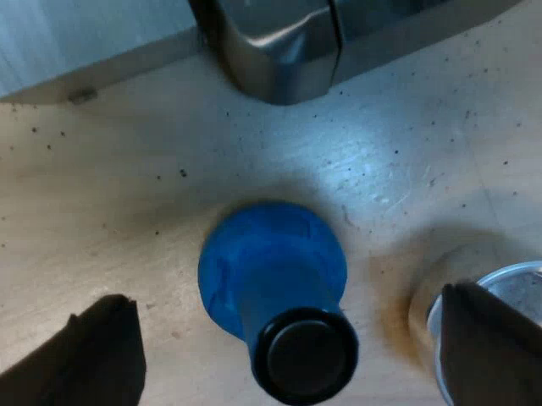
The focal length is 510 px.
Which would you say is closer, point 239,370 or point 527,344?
point 527,344

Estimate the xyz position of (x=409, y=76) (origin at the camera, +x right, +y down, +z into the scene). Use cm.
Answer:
(4.5, -4.8, 17.7)

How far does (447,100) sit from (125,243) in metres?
0.121

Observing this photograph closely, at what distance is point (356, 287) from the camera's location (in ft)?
0.617

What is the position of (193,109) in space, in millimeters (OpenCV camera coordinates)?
(-28, -35, 168)

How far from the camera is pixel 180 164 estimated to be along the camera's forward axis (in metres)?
0.171

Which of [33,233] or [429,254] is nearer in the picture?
[33,233]

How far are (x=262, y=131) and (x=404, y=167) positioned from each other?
2.06 inches

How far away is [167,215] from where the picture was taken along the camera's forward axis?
17.3cm

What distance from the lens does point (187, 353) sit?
18.3 centimetres

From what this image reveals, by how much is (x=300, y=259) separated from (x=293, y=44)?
6.0 centimetres

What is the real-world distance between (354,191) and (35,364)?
0.398ft

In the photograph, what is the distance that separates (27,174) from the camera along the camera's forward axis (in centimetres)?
16.4

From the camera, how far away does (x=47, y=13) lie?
0.365ft

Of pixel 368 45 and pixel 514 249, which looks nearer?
pixel 368 45

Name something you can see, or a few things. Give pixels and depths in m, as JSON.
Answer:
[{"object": "pale wooden worktop", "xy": [126, 186], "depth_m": 0.169}, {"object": "blue tamper", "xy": [272, 270], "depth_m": 0.139}, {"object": "black knob", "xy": [305, 357], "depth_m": 0.114}]

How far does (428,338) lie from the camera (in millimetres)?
163

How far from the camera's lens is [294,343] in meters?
0.113
